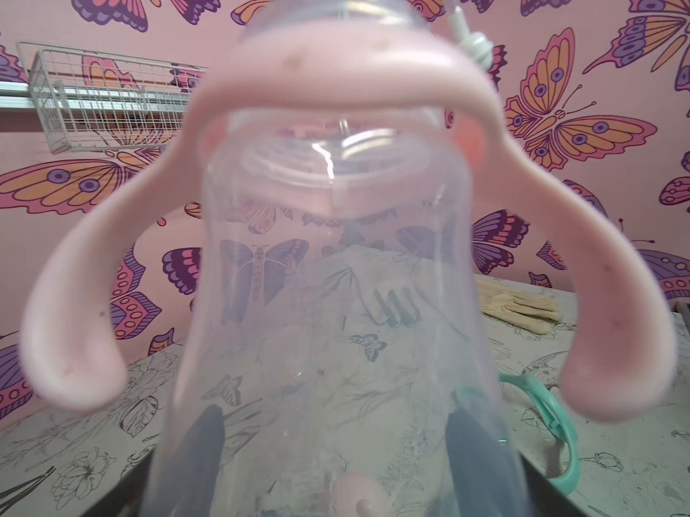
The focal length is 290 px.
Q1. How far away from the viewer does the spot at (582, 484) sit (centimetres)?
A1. 28.6

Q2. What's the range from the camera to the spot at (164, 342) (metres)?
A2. 0.555

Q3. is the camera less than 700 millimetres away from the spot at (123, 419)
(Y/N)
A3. Y

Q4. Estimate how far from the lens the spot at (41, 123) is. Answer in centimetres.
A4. 38.9

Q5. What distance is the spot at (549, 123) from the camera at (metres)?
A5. 0.591

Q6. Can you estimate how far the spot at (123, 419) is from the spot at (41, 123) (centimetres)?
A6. 40.1

